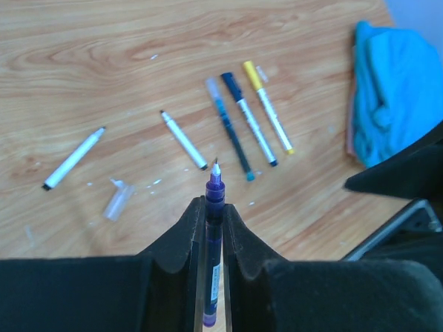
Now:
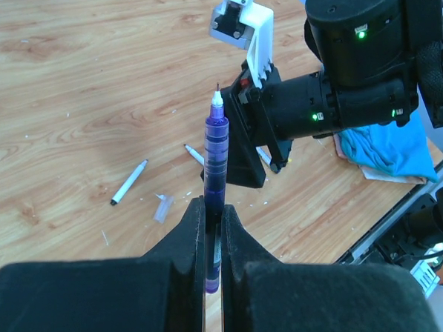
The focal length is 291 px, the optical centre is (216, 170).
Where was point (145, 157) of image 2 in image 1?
[103, 122]
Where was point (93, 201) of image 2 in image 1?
[17, 180]
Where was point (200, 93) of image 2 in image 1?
[196, 35]
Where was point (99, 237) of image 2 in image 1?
[21, 235]
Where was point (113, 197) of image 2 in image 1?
[48, 178]
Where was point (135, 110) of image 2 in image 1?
[96, 45]
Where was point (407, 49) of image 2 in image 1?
moved
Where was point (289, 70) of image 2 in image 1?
[316, 23]
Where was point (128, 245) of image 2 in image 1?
[63, 249]
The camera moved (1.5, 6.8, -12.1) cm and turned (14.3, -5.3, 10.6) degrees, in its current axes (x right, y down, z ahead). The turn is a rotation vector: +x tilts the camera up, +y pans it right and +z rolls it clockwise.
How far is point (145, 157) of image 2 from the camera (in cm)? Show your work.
Same point in image 1: (103, 122)
Lens distortion: small
Corrected for the turn = (103, 122) rotated by (-14.3, 5.3, -10.6) degrees = (133, 214)
Shift in y = 214 − 157 = 57 px
Pixels from centre = 214 − 170 = 44 px
Depth = (focal length × move down − pixels from centre × move ahead) ÷ shift = (291 × 6.8 − 44 × (-12.1)) ÷ 57 = (1978.8 − (-532.4)) ÷ 57 = 2511.2 ÷ 57 = 44.1 cm
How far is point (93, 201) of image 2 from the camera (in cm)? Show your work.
Same point in image 1: (17, 180)
Lens distortion: small
Corrected for the turn = (17, 180) rotated by (-14.3, 5.3, -10.6) degrees = (56, 287)
Shift in y = 287 − 201 = 86 px
Pixels from centre = 287 − 170 = 117 px
Depth = (focal length × move down − pixels from centre × move ahead) ÷ shift = (291 × 6.8 − 117 × (-12.1)) ÷ 86 = (1978.8 − (-1415.7)) ÷ 86 = 3394.5 ÷ 86 = 39.5 cm
